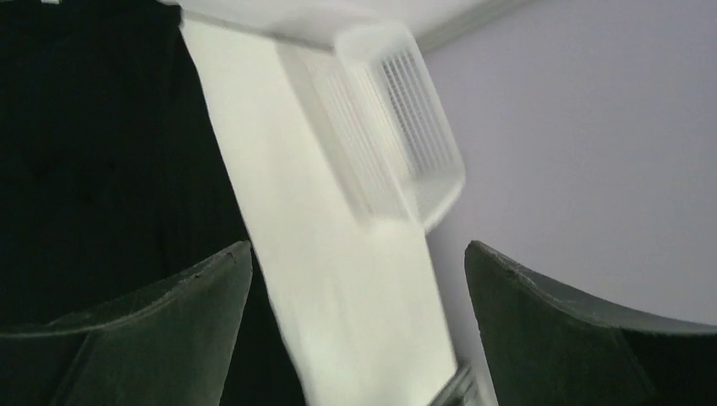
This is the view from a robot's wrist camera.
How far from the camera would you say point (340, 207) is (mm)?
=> 631 mm
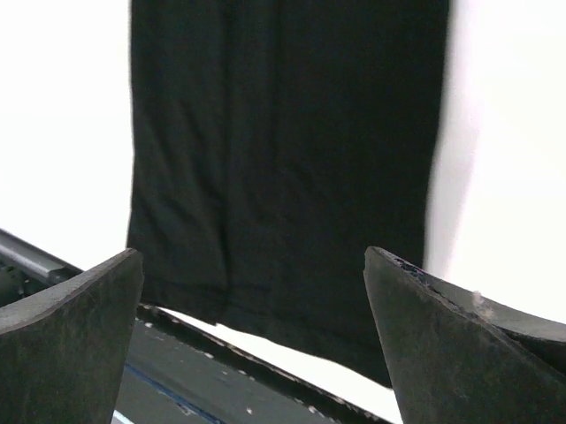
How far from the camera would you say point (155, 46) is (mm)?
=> 329 mm
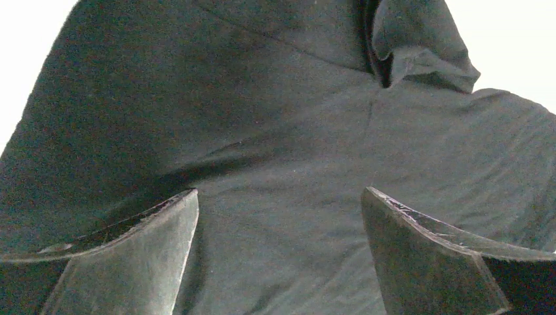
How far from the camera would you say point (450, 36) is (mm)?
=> 188 mm
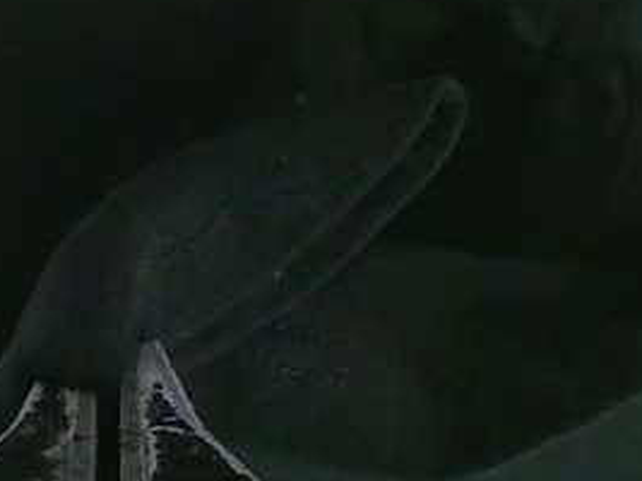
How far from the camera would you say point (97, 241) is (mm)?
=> 145 mm
